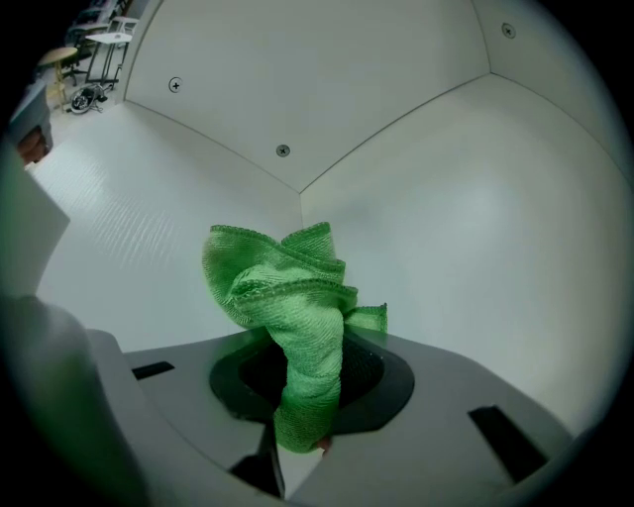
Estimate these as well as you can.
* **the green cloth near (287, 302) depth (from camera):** 6.2 centimeters
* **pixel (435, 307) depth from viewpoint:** 7.2 centimeters
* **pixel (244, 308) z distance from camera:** 6.0 centimeters
